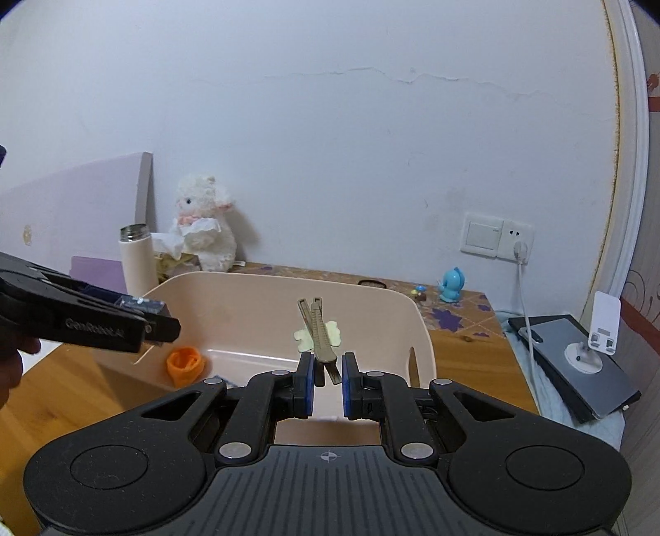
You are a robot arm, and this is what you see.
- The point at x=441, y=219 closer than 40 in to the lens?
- Yep.
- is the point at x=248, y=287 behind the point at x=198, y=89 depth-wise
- Nope.
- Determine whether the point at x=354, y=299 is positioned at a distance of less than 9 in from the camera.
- Nope.
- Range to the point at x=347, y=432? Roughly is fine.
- Roughly 7 in.
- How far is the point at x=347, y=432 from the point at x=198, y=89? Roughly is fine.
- Roughly 30 in.
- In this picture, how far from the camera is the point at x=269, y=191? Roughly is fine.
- Roughly 26 in.
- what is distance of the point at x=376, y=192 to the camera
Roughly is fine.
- Roughly 24 in.
